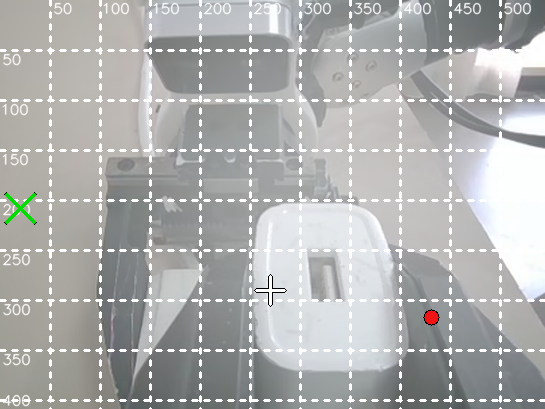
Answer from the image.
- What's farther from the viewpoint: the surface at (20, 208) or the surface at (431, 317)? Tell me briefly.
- Looks like the surface at (20, 208).
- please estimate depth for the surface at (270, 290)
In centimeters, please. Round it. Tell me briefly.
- The camera is 8 centimeters from the surface at (270, 290).
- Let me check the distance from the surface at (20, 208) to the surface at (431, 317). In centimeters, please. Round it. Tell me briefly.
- About 23 centimeters apart.
